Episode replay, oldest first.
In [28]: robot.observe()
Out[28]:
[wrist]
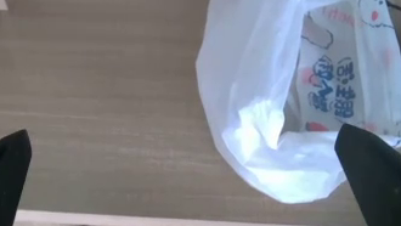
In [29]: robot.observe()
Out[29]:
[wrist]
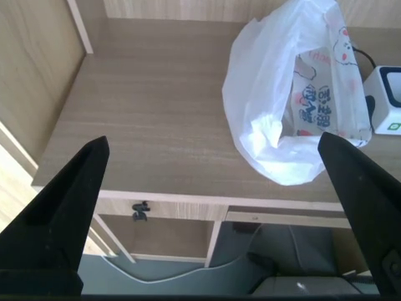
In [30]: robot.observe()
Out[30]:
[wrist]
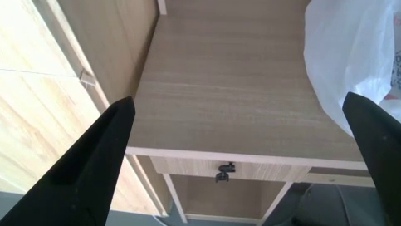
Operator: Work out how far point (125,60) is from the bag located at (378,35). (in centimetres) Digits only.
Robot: 40.0
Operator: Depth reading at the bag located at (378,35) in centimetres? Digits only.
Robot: 36.5
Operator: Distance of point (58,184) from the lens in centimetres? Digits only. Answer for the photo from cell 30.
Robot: 8.2
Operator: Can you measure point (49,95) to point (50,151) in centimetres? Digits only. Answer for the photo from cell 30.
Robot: 23.4
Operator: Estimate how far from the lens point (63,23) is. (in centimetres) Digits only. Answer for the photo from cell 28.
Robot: 59.0
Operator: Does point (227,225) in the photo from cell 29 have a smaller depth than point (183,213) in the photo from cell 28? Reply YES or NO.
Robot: NO.
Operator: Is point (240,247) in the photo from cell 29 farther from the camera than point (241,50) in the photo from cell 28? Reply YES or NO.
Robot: YES.
